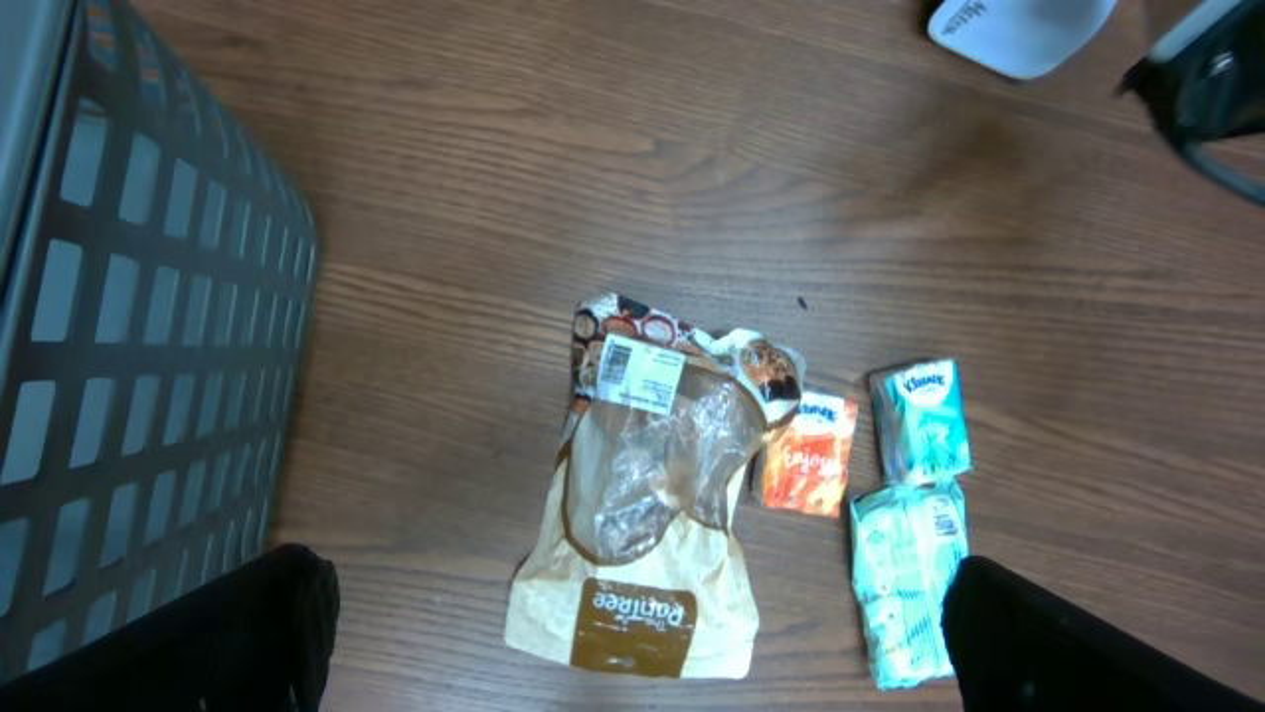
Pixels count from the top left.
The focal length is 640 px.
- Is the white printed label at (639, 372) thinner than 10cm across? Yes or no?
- yes
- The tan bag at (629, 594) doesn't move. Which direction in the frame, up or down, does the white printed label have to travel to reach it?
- down
